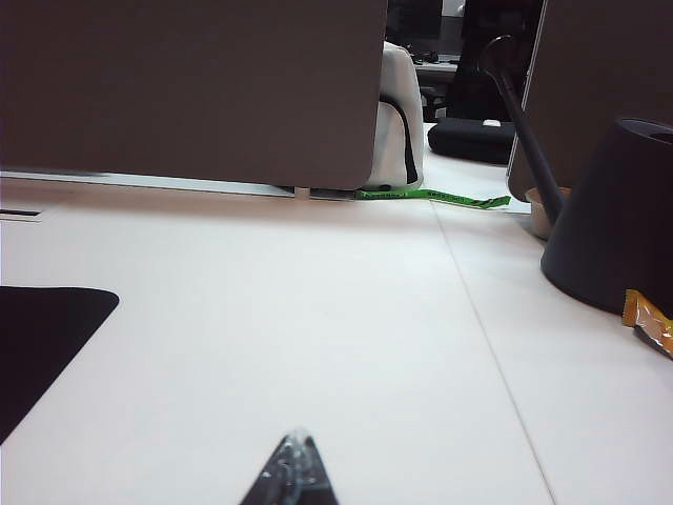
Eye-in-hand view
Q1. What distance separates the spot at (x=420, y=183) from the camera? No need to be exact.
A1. 0.80 m

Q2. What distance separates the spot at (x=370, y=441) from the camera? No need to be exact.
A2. 0.31 m

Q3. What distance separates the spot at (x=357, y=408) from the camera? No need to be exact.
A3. 0.34 m

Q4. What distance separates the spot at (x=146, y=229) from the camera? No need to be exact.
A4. 0.59 m

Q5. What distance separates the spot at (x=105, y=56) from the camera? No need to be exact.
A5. 0.64 m

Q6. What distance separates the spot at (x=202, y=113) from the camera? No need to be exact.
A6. 0.67 m

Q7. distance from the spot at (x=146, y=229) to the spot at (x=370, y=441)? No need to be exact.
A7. 0.41 m

